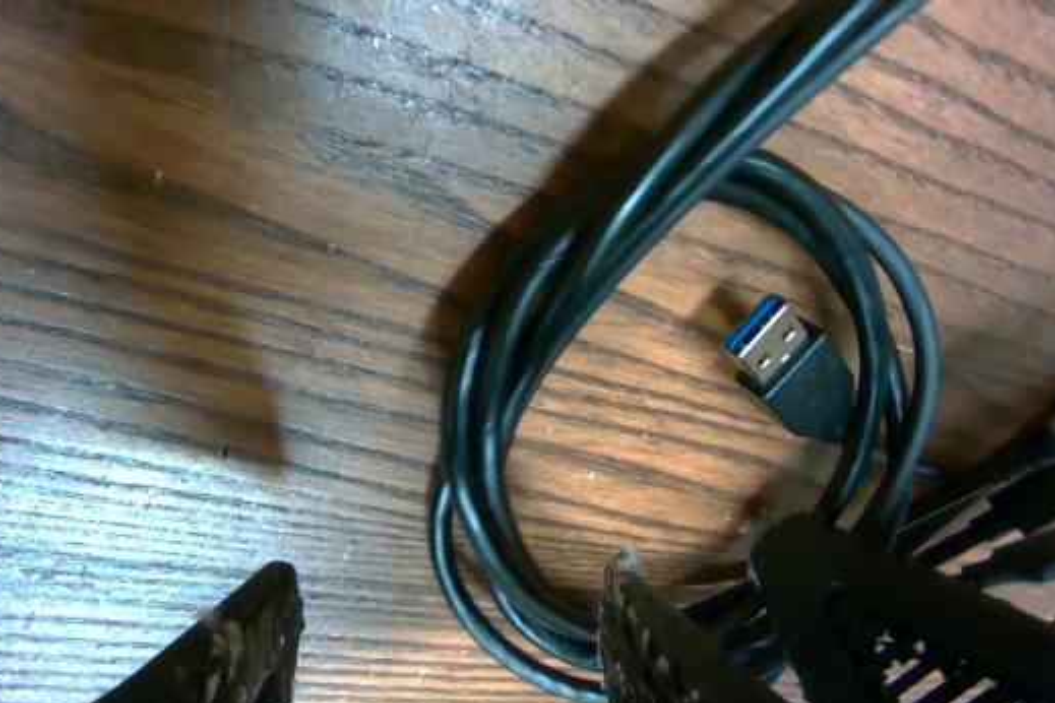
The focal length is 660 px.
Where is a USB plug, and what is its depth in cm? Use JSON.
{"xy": [793, 372], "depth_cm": 11.5}
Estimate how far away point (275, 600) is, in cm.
8.2
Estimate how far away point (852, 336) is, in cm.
13.5
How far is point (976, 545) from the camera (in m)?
0.170
